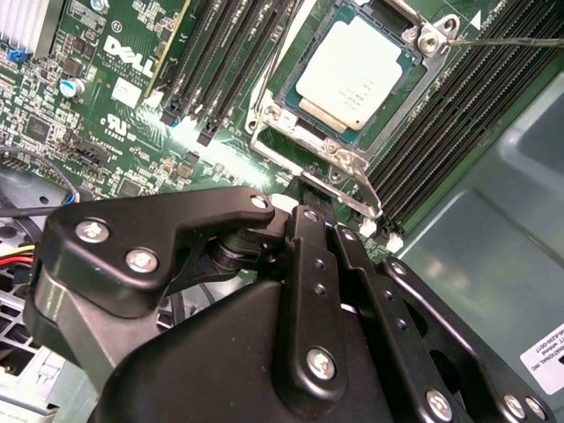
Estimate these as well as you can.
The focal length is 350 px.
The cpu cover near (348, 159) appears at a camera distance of 195 millimetres.
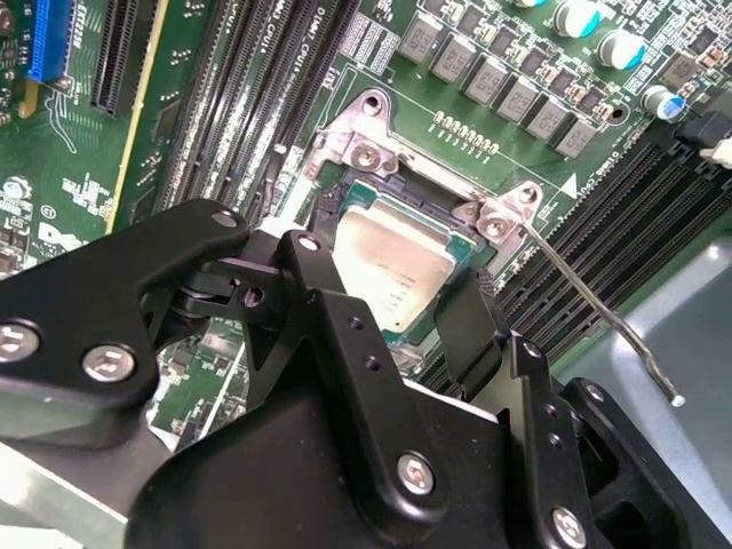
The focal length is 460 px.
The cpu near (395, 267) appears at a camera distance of 152 millimetres.
